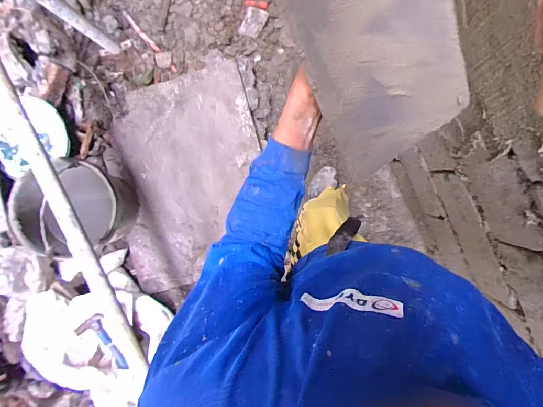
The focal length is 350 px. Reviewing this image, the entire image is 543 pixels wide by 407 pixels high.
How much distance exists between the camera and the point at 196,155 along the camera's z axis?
4.600ft

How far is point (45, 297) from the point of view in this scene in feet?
4.105

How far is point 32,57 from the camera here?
49.50 inches

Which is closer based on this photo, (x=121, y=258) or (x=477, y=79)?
(x=477, y=79)

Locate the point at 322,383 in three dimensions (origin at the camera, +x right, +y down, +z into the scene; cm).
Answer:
(3.4, 11.9, 23.3)

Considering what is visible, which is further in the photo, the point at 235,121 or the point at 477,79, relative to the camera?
the point at 235,121

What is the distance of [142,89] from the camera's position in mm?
1389

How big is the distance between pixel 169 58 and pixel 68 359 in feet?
3.865

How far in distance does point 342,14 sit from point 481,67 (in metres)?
0.472

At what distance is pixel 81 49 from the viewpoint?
1.367 metres

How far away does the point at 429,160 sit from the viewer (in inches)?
41.66

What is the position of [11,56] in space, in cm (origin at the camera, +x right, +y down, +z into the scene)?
(-88.2, -50.1, 119.3)

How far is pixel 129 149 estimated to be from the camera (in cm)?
144.0

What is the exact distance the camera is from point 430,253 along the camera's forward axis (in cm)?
149.3

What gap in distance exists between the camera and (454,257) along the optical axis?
1218 millimetres

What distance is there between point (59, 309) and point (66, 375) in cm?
21.5

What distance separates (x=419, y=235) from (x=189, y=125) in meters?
1.067

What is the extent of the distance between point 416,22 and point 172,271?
1.327 m

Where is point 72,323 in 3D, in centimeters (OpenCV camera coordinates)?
(-67.6, 40.8, 119.3)

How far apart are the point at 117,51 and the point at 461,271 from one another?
1501 millimetres

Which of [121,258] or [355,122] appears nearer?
[355,122]

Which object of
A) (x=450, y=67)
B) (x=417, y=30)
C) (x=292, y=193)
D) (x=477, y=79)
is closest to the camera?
(x=417, y=30)

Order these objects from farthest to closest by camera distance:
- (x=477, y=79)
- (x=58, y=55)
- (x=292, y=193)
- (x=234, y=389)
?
(x=58, y=55) > (x=477, y=79) > (x=292, y=193) > (x=234, y=389)
